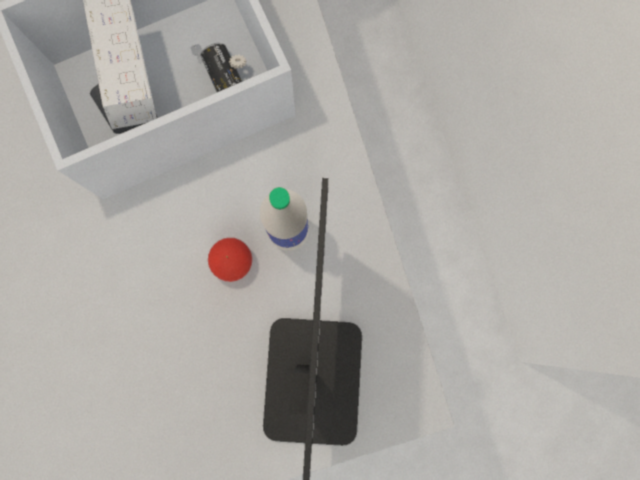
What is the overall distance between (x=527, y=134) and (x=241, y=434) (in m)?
0.822

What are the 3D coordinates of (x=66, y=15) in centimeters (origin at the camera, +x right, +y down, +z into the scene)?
(-44.4, -39.3, 115.0)

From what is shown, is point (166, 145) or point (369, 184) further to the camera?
point (369, 184)

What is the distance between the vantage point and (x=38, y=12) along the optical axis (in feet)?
3.639

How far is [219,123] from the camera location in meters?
1.136

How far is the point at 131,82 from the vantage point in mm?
1054

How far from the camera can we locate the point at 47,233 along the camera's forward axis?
123.3cm

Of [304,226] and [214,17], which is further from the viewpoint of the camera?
[214,17]

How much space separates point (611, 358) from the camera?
4.175 feet

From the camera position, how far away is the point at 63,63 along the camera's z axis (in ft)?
4.195

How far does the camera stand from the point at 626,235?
1079 mm

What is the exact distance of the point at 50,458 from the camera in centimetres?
117.5

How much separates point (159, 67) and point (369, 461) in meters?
1.188

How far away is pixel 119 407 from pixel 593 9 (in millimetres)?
1028

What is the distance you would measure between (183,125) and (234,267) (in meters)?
0.260

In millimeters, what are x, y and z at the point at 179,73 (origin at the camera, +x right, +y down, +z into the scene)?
(-273, -324, 1277)
